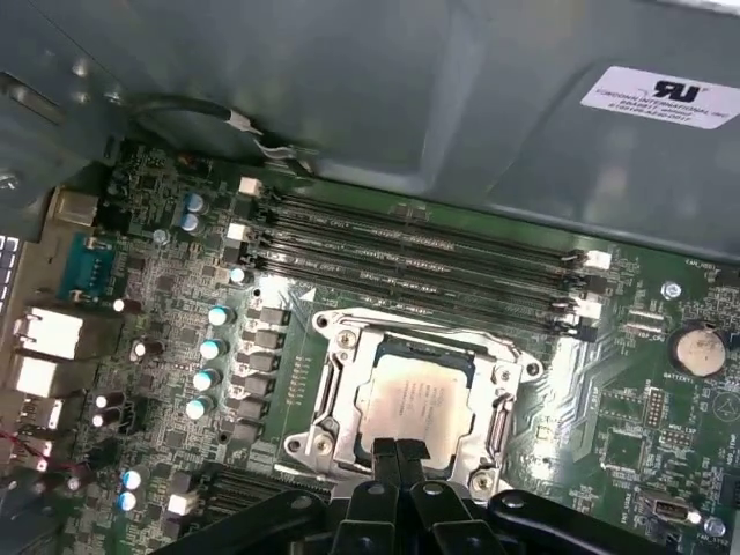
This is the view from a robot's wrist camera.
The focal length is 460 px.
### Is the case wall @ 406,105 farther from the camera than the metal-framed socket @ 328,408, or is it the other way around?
the metal-framed socket

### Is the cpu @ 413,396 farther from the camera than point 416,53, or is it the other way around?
the cpu @ 413,396

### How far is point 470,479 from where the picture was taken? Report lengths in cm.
19.3 cm

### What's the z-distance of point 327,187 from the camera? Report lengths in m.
0.210 m

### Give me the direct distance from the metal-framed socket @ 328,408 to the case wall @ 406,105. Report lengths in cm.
12.9 cm

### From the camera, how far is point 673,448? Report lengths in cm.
19.7 cm

